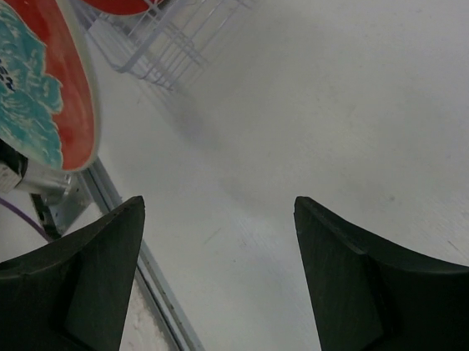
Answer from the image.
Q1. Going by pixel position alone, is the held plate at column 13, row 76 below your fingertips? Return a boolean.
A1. False.

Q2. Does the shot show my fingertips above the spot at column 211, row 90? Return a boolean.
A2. False.

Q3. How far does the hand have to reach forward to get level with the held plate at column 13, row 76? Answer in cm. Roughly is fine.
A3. Moving straight along its axis, the tool tip reaches the level of the held plate at column 13, row 76 after 12 cm.

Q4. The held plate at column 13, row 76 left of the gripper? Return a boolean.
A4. True

